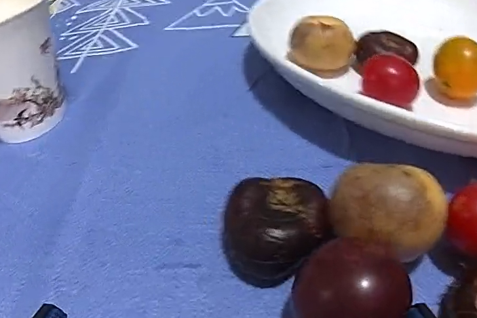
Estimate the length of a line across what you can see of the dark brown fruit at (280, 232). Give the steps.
Physical span ≈ 4.1 cm
Endpoints: (222, 232), (329, 232)
Span in the image = 329 - 222 = 107 px
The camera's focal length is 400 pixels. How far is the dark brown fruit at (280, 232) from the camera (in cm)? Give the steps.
Depth = focal length · physical span / span in the image = 400 · 4.1 / 107 = 15.3 cm
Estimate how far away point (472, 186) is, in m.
0.14
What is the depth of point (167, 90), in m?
0.26
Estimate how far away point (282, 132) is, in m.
0.21
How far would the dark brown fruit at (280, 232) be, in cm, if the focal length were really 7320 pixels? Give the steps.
Depth = focal length · physical span / span in the image = 7320 · 4.1 / 107 = 280.5 cm
